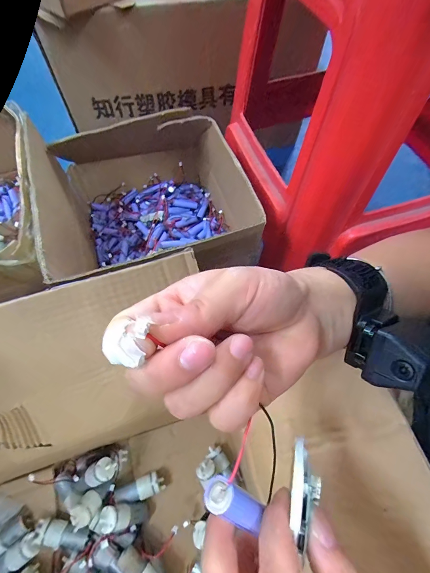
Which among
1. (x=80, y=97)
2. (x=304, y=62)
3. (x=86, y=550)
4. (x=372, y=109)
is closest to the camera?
(x=372, y=109)

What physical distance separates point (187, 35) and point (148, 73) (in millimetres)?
105

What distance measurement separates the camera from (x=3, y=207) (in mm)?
561

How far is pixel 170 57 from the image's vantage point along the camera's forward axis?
549 millimetres

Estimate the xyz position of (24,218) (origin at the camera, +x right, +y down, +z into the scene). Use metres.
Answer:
(-0.235, -0.084, 0.355)

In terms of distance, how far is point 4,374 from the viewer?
0.836 ft

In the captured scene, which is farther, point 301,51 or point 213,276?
point 301,51

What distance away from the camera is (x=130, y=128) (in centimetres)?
55.3

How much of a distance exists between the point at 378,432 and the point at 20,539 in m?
0.452

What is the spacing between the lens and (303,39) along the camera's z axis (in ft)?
1.518

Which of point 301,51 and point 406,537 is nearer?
point 406,537

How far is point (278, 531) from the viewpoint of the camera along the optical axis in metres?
0.128

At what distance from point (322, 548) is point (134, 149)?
2.172 ft

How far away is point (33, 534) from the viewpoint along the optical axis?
367 millimetres

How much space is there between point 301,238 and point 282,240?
31mm

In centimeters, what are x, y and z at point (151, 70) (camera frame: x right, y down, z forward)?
(-12.5, -42.7, 56.6)

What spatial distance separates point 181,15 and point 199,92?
0.139 m

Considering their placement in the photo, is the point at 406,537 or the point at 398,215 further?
the point at 398,215

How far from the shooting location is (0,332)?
0.244 meters

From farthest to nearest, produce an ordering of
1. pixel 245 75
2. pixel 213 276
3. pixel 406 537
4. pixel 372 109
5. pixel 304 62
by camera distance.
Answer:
pixel 304 62 > pixel 245 75 > pixel 372 109 > pixel 406 537 > pixel 213 276

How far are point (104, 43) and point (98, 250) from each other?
36.8cm

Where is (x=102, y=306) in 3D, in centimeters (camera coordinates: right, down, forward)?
(-10.4, 1.8, 26.7)

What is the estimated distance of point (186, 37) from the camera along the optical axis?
516 mm
